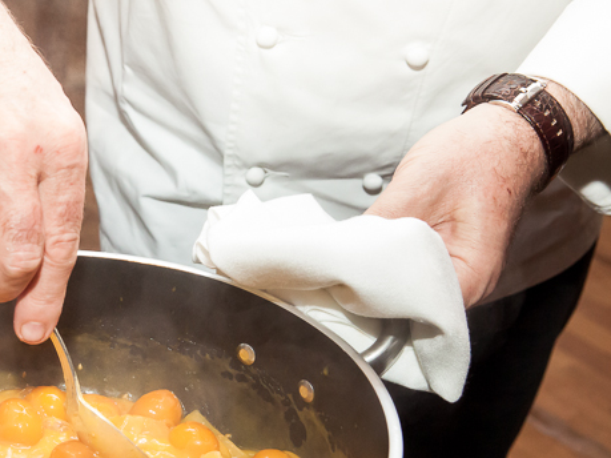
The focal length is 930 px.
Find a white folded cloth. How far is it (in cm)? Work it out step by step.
Pixel: (350, 278)
Endpoints: (209, 209), (467, 337)
Apparent size = √((467 - 209)² + (337 - 209)²) = 288 px
Real size ≈ 15.4 cm
Distance = focal length · real size / apparent size = 930 · 15.4 / 288 = 49.7 cm
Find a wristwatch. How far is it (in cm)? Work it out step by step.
Pixel: (531, 112)
Endpoints: (490, 76), (571, 151)
Apparent size = √((571 - 490)² + (151 - 76)²) = 110 px
Real size ≈ 6.5 cm
Distance = focal length · real size / apparent size = 930 · 6.5 / 110 = 55.0 cm
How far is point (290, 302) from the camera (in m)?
0.539
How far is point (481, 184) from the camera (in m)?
0.528
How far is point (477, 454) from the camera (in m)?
0.746
